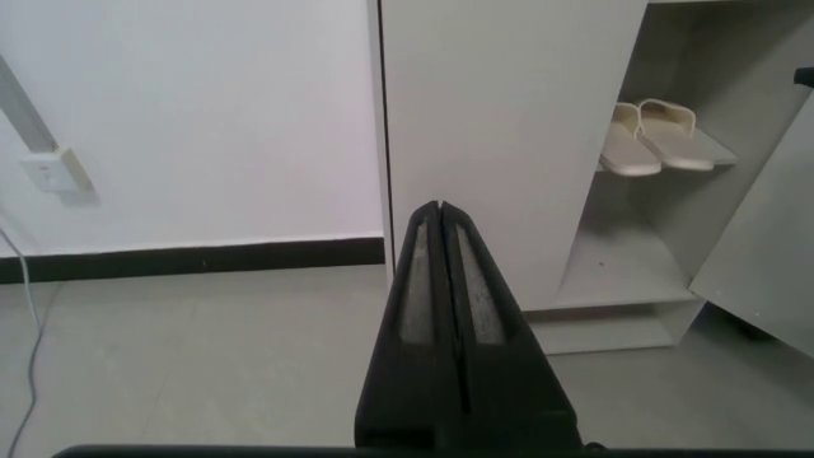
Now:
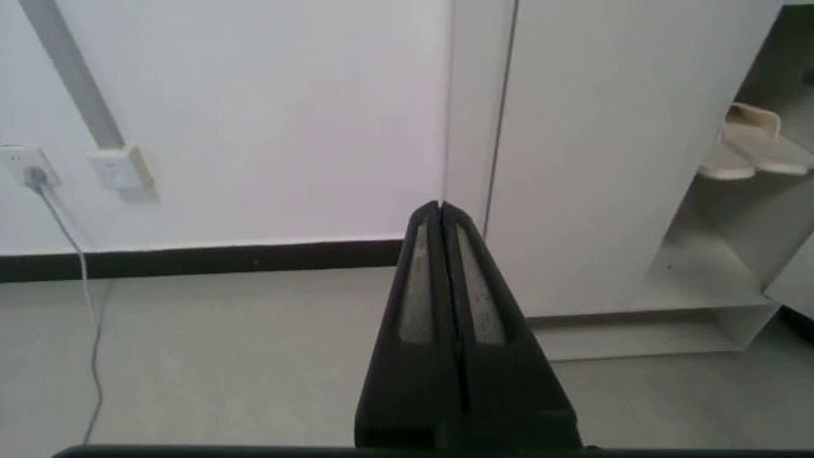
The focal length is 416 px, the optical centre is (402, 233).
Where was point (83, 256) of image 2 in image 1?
[24, 259]
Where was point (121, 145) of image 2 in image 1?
[53, 148]
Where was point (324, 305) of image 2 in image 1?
[266, 306]
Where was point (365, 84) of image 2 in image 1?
[291, 86]
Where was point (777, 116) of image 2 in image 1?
[692, 112]
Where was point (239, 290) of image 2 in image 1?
[184, 291]
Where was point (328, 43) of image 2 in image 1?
[250, 46]
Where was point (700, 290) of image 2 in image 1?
[629, 286]
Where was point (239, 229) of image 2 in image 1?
[181, 231]
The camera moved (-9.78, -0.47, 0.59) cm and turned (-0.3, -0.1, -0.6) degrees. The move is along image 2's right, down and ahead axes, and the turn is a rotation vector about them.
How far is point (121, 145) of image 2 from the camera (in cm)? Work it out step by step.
Match in image 1: (53, 148)
Lens distortion: small
Corrected for the turn = (53, 148) rotated by (0.3, 0.1, 0.6) degrees = (55, 142)
Parallax in x = 55 - 121 = -66 px
Pixels from centre = 55 - 402 = -347 px
Depth = (focal length * move right - pixels from centre * move ahead) / parallax = (416 * (-9.78) - (-347) * 0.59) / (-66) = (-4068.48 - (-204.73)) / (-66) = -3863.75 / (-66) = 58.5 cm
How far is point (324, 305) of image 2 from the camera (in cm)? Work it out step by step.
Match in image 1: (266, 306)
Lens distortion: small
Corrected for the turn = (266, 306) rotated by (0.3, 0.1, 0.6) degrees = (266, 302)
Parallax in x = 266 - 324 = -58 px
Pixels from centre = 266 - 402 = -136 px
Depth = (focal length * move right - pixels from centre * move ahead) / parallax = (416 * (-9.78) - (-136) * 0.59) / (-58) = (-4068.48 - (-80.24)) / (-58) = -3988.24 / (-58) = 68.8 cm
